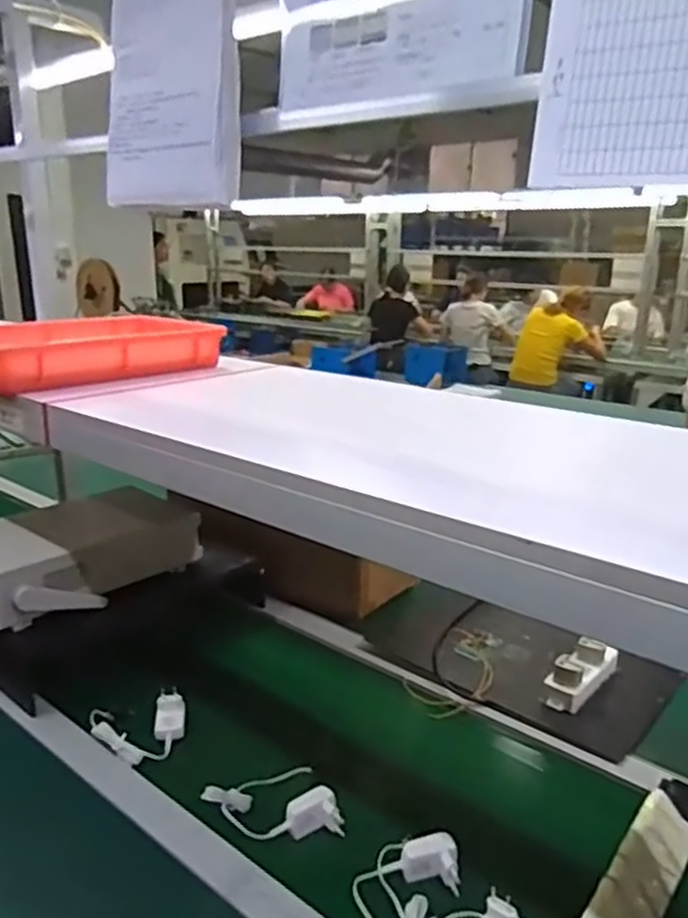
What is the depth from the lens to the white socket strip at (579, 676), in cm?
111.2
